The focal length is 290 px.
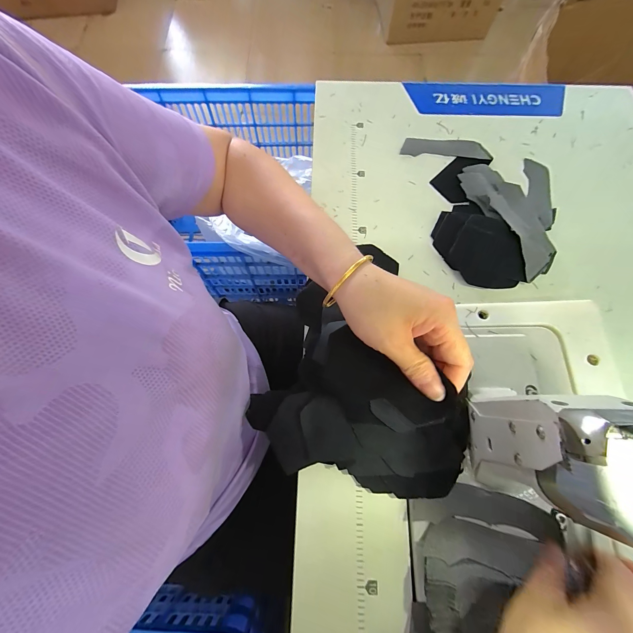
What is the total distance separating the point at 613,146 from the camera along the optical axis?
45.3 cm

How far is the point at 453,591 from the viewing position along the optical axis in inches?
9.59

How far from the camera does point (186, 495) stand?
0.177 metres

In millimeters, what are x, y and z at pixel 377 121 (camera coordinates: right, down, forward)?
(98, -312, 463)

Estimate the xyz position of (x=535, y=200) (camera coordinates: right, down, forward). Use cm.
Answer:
(31.0, -16.5, 41.0)

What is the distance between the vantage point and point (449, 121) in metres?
0.465

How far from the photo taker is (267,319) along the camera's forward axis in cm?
49.3

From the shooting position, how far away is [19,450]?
0.431 feet

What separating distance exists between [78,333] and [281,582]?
435 mm

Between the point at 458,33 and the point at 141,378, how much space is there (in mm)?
2554

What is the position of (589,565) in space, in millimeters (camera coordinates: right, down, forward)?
(190, 173, 201)

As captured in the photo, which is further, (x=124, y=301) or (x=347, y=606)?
(x=347, y=606)

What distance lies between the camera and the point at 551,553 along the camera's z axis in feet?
0.747

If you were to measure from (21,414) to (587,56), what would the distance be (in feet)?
5.346

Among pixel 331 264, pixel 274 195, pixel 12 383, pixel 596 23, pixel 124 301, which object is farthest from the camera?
pixel 596 23

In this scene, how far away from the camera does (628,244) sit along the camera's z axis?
39.8cm

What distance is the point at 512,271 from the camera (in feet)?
1.212

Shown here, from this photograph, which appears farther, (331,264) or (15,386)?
(331,264)

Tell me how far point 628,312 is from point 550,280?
0.340 feet

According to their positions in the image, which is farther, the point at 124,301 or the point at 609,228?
the point at 609,228

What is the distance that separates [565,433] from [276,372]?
347 millimetres

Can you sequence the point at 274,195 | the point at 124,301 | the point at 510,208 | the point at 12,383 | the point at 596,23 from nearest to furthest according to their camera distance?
the point at 12,383, the point at 124,301, the point at 274,195, the point at 510,208, the point at 596,23

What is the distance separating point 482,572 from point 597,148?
605 millimetres
